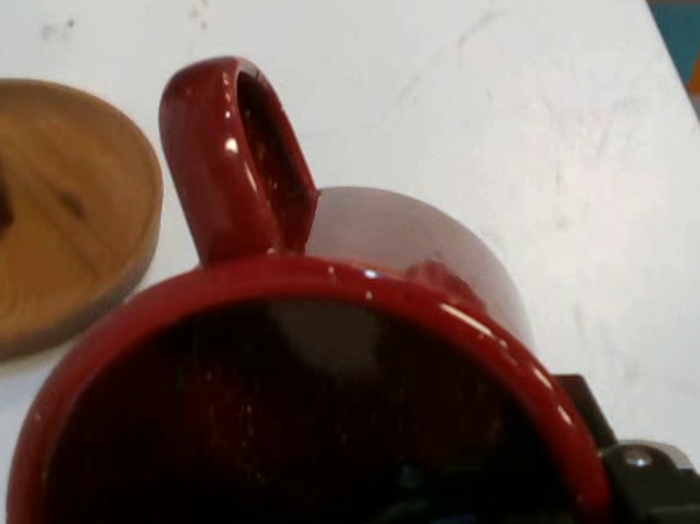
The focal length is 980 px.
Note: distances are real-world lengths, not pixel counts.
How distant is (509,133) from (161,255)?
169 mm

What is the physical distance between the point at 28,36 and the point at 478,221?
9.92 inches

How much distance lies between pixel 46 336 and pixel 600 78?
0.934 feet

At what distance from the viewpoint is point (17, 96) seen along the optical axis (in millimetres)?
455

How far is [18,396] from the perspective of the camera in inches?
14.70

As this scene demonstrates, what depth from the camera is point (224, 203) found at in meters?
0.14

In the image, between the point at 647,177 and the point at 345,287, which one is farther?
the point at 647,177

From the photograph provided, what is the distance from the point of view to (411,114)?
1.530 ft

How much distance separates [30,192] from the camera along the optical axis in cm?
41.8

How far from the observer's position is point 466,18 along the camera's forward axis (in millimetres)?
510

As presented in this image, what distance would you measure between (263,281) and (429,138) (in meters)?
0.33

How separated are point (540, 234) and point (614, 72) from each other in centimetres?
11.4

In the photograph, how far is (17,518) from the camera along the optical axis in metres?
0.15

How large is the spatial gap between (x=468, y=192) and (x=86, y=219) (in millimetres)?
164

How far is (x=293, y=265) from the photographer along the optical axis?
135mm

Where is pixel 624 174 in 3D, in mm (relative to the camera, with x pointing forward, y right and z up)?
(440, 123, 39)

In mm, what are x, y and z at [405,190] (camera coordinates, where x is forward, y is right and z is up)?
(436, 25, 32)

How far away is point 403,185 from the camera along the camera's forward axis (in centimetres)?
43.7

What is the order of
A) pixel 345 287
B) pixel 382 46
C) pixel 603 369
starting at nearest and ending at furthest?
pixel 345 287 → pixel 603 369 → pixel 382 46

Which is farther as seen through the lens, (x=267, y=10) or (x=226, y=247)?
(x=267, y=10)

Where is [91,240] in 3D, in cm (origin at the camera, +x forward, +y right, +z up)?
(40.0, -10.4, 0.9)

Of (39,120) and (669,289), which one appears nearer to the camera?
(669,289)

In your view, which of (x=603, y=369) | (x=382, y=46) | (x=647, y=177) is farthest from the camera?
(x=382, y=46)
